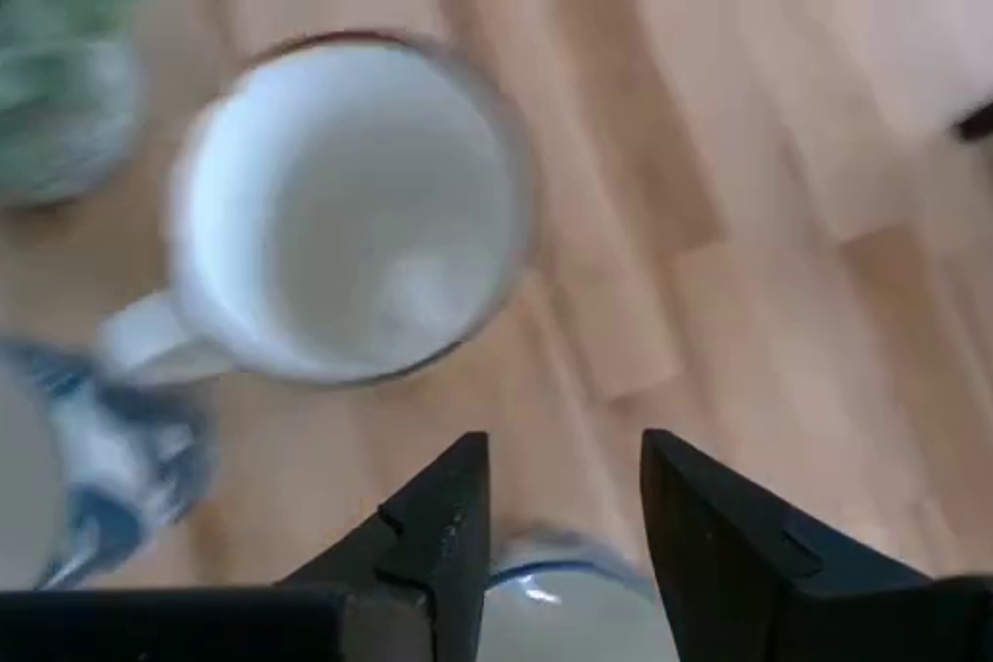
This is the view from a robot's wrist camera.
Suppose a hand presses on the camera-view right side of the blue-grey mug at pixel (x=43, y=459) and shoves it sideways; will the blue-grey mug at pixel (x=43, y=459) go toward the gripper or away from the gripper?
away from the gripper
If you push the potted plant at pixel (x=8, y=88) toward the centre of the photo, on which side of it are you, right or left?
left
Sweeping a ruler's edge bottom-to-top across the picture, which object does it meet first, the potted plant at pixel (x=8, y=88) or the blue-grey mug at pixel (x=43, y=459)?
the blue-grey mug
